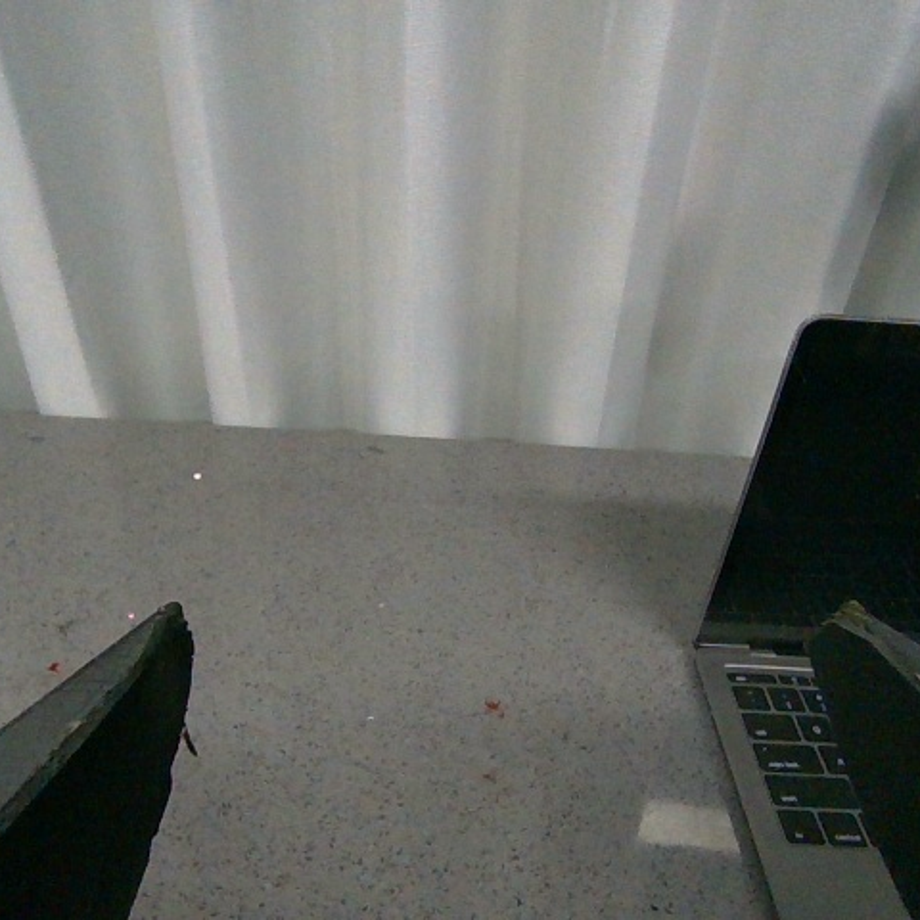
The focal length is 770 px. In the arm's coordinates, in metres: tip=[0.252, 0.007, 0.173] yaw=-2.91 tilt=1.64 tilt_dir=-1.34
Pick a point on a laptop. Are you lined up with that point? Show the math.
Laptop: at (897, 493)
Where the gripper would land if lowered vertically: below the picture
Error right in the picture: about 0.219 m
Error up in the picture: about 0.241 m
Picture right, in the arm's axes = (cos(yaw), sin(yaw)) = (cos(-2.91), sin(-2.91)) = (-0.973, -0.230)
Picture up, in the arm's axes = (-sin(yaw), cos(yaw)) = (0.230, -0.973)
Move = error right * picture right + error up * picture up = 0.219 * (-0.973, -0.230) + 0.241 * (0.230, -0.973) = (-0.158, -0.285) m
Goal = tip + move = (0.252, 0.007) + (-0.158, -0.285) = (0.094, -0.278) m
Distance to move = sqrt((-0.158)^2 + (-0.285)^2) = 0.326 m
Lined up (within 0.02 m)? 0.326 >= 0.02, so no
